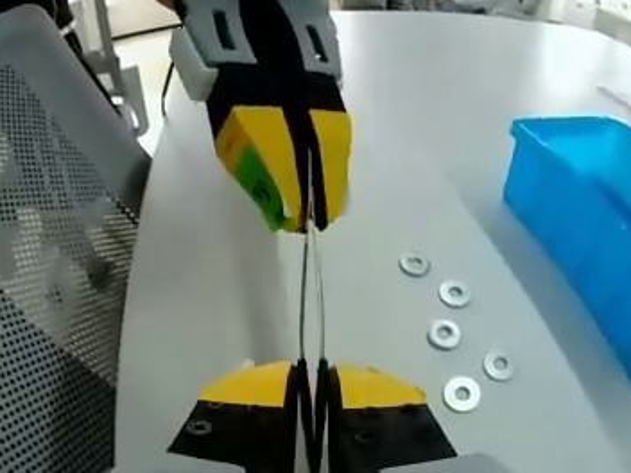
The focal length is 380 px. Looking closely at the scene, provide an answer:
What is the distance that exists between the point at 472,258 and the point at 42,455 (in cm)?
23.1

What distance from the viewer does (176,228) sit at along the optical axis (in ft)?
0.70

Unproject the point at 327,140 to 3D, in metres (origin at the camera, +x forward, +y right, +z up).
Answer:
(0.146, 0.005, 0.038)

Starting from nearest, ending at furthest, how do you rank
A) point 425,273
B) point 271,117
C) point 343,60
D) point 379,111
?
point 271,117
point 425,273
point 379,111
point 343,60

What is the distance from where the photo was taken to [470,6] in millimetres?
1817

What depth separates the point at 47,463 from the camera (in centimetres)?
10.9

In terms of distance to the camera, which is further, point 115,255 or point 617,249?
point 115,255

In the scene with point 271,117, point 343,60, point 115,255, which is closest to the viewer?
point 271,117

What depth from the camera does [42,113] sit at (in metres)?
0.19

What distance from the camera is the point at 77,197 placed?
8.29 inches

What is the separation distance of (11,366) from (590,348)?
0.27m

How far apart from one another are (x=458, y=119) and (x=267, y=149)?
0.25 m

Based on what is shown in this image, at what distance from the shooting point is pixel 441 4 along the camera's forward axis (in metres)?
1.97

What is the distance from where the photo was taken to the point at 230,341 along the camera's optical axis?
160 millimetres

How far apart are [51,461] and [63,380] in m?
0.04

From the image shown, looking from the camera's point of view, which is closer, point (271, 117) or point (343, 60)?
point (271, 117)

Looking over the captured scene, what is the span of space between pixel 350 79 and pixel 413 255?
0.26m

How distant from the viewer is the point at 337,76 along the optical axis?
0.534ft

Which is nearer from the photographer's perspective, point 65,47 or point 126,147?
point 65,47

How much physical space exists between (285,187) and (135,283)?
0.352ft

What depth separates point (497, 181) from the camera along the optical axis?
0.24 meters

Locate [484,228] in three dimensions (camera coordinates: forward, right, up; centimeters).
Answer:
(20.9, 10.0, 0.3)

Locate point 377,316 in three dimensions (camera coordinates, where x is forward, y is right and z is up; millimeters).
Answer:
(169, 28, -37)
